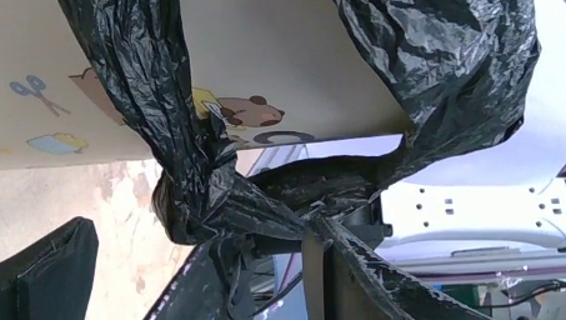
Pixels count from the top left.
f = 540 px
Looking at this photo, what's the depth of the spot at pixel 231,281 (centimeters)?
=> 54 centimeters
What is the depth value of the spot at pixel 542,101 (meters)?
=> 0.76 meters
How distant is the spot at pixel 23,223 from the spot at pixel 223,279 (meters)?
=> 0.26 meters
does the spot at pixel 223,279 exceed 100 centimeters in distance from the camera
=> no
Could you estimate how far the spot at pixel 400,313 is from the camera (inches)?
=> 3 inches
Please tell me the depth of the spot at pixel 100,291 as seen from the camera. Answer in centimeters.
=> 36 centimeters
